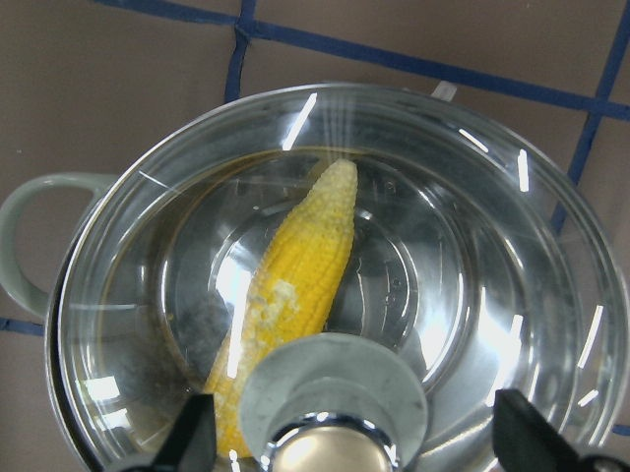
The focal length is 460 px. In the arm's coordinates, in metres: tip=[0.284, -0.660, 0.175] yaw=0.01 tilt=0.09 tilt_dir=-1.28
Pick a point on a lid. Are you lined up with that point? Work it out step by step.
Lid: pixel (472, 284)
Going straight down, the gripper lands at: (351, 401)
Offset right in the picture: about 0.079 m
Offset up in the picture: about 0.010 m
Picture right, in the arm's axes = (cos(yaw), sin(yaw)) = (cos(0.01), sin(0.01)) = (1.000, 0.010)
Picture up, in the arm's axes = (-sin(yaw), cos(yaw)) = (-0.010, 1.000)
Move = offset right * picture right + offset up * picture up = 0.079 * (1.000, 0.010) + 0.010 * (-0.010, 1.000) = (0.079, 0.011) m
New position = tip + move = (0.284, -0.660) + (0.079, 0.011) = (0.363, -0.649) m
Length of the move = sqrt(0.079^2 + 0.011^2) = 0.080 m
Lined up (within 0.02 m)? 0.080 >= 0.02, so no
